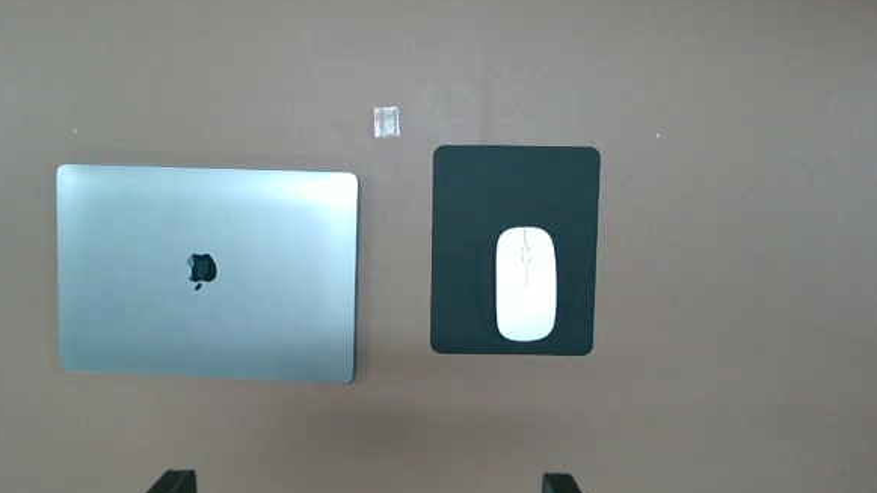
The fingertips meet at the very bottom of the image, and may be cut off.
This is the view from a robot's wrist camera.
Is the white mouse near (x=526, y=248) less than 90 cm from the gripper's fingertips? yes
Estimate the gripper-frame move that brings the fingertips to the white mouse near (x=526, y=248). 12.5 cm to the right, 4.4 cm up, 41.2 cm forward
